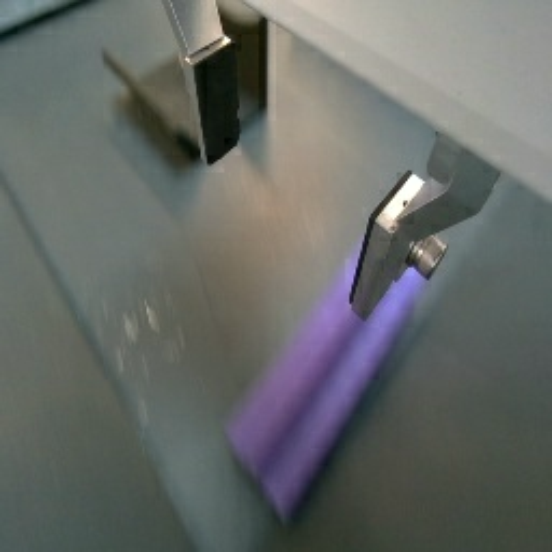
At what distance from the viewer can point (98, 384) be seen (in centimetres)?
19.8

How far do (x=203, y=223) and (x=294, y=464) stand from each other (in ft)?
0.531

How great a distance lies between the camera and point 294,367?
0.192 meters

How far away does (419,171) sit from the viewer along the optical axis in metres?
0.305

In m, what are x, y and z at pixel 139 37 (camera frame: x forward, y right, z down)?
(0.400, -0.157, -0.214)

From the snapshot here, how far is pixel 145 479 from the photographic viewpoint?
0.176 meters

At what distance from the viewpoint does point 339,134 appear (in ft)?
1.068

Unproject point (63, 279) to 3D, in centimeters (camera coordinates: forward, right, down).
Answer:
(25.0, -15.4, 0.2)

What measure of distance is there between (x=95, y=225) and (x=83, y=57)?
20.4cm

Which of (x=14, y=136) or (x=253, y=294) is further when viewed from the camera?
(x=14, y=136)

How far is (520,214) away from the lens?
280 millimetres

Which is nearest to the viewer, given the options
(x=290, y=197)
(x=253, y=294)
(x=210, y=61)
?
(x=210, y=61)

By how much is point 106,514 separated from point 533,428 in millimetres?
244

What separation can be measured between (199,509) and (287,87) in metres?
0.310

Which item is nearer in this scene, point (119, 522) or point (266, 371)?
point (119, 522)

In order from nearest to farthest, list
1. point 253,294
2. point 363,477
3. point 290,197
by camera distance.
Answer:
point 363,477 < point 253,294 < point 290,197

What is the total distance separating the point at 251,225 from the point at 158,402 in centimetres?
12.4

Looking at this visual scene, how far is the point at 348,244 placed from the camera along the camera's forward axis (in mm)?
266

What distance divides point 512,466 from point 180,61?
0.391 metres

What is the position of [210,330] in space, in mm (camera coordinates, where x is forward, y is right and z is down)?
(233, -41, 29)

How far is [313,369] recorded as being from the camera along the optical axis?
190 millimetres

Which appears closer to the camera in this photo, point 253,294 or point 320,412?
point 320,412

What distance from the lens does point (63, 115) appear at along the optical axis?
1.097 feet
